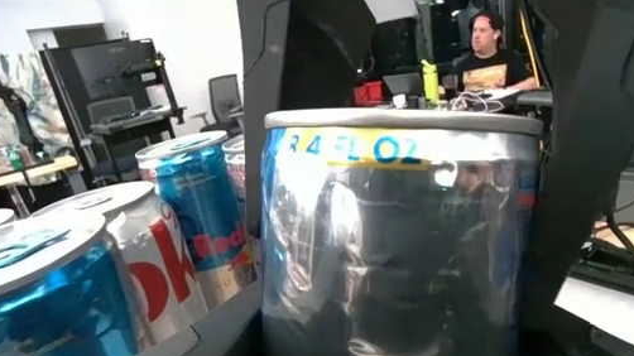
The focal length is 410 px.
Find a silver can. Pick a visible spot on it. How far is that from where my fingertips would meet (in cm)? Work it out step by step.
Where the fingertips would meet: at (368, 291), depth ≈ 11.0 cm
Silver can: at (397, 273), depth ≈ 6.4 cm
Forward = object depth - fingertip depth = 6.4 - 11.0 = -4.6 cm
Right of the fingertips ≈ 0.0 cm
Down from the fingertips ≈ -1.1 cm
Total distance = √(forward² + right² + down²) = √((-4.6)² + 0.0² + (-1.1)²) = 4.7 cm
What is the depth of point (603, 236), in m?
0.54
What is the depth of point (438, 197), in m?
0.06
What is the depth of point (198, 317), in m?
0.21
